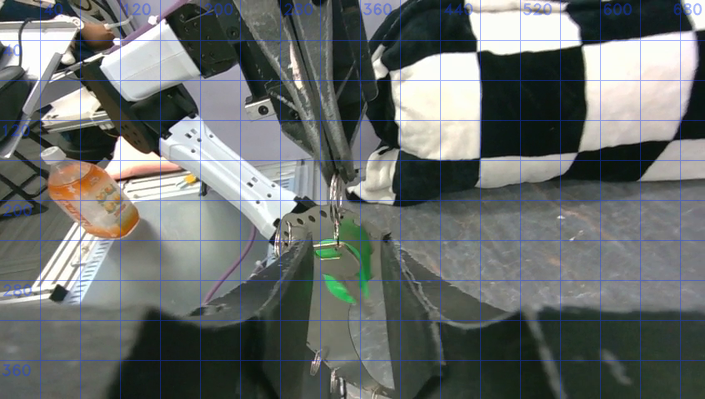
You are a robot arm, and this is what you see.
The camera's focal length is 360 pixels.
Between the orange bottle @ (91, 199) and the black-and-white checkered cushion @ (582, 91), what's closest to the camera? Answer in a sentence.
The black-and-white checkered cushion is nearer the lens.
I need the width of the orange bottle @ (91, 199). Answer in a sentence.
I'd put it at 103 mm.
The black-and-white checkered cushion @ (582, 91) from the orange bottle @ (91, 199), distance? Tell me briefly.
Somewhere around 829 mm.
